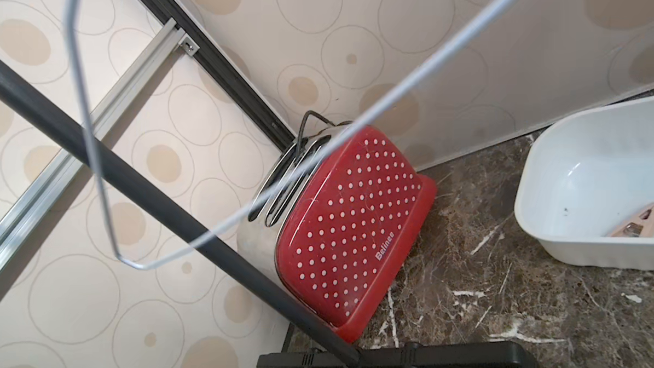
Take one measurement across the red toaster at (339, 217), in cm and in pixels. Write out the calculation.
True size ≈ 19.4 cm
Edge pixels: (296, 181), (399, 267)
Size in pixels = sqrt((399 - 296)^2 + (267 - 181)^2) = 134 px
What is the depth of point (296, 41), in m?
0.616
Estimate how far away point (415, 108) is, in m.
0.638
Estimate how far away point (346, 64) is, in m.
0.618
